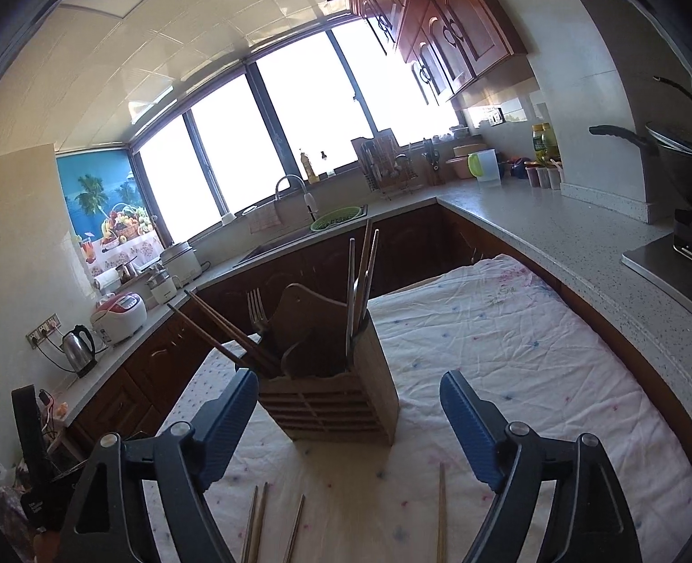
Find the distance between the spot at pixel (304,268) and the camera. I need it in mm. ~1418 mm
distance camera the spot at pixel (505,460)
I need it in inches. ~2.3 in
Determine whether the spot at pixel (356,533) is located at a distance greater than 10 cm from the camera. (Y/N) Y
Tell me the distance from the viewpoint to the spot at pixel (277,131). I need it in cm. ~181.3 cm
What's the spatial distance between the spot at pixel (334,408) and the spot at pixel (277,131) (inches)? ~80.8 in
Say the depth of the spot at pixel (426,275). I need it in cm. ~137.6 cm
